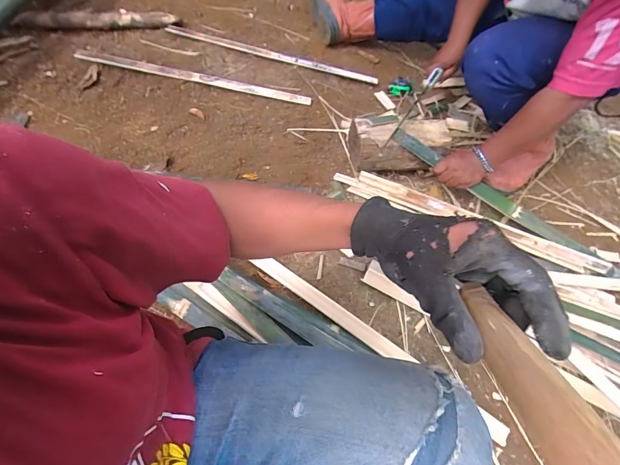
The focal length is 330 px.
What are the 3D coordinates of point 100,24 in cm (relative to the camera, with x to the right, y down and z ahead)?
(-74.8, -74.3, 118.3)

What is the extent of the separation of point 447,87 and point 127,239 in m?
1.221

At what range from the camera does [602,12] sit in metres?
0.565

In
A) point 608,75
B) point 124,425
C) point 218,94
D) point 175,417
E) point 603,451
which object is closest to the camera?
point 603,451

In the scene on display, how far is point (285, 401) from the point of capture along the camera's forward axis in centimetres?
31.5

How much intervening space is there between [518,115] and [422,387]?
2.288 feet

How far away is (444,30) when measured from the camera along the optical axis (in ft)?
3.552

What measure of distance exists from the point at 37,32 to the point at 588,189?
6.056 ft

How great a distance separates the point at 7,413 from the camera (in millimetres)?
149

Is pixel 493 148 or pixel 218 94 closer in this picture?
pixel 493 148

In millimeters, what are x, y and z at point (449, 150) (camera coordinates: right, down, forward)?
(370, -219, 879)

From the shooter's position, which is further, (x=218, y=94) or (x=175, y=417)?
(x=218, y=94)

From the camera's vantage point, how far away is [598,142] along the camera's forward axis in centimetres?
109.7

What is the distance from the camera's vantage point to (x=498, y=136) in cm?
76.6

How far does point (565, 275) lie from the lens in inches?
32.15

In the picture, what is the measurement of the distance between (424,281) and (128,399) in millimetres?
213

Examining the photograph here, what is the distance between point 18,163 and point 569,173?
1.301 metres

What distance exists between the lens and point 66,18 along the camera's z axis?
3.968 feet

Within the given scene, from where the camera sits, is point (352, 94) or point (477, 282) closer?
point (477, 282)

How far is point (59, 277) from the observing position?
0.548 ft

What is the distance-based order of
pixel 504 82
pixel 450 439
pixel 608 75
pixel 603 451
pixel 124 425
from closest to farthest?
pixel 603 451
pixel 124 425
pixel 450 439
pixel 608 75
pixel 504 82

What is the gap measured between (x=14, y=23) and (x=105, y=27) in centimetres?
26.6

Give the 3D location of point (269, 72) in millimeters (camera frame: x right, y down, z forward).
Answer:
(-140, -548, 1132)
